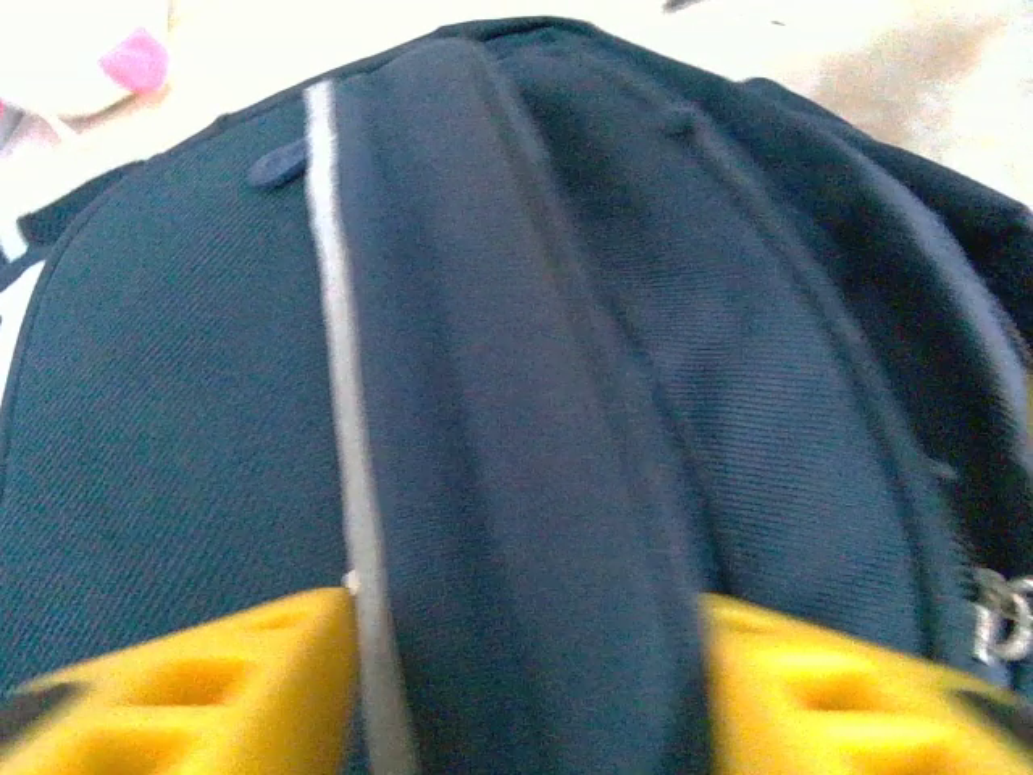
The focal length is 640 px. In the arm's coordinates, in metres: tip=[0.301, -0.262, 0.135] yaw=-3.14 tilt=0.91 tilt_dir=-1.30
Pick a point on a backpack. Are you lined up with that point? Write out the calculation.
Backpack: at (443, 314)
Spot straight below the gripper: (511, 624)
Gap right in the picture: about -0.006 m
Gap up in the picture: about 0.045 m
Picture right, in the arm's axes = (cos(yaw), sin(yaw)) = (cos(-3.14), sin(-3.14)) = (-1.000, -0.002)
Picture up, in the arm's axes = (-sin(yaw), cos(yaw)) = (0.002, -1.000)
Move = gap right * picture right + gap up * picture up = -0.006 * (-1.000, -0.002) + 0.045 * (0.002, -1.000) = (0.006, -0.045) m
Target = tip + move = (0.301, -0.262) + (0.006, -0.045) = (0.307, -0.307) m
Length of the move = sqrt(0.006^2 + (-0.045)^2) = 0.045 m
Lined up (within 0.02 m)? 0.045 >= 0.02, so no
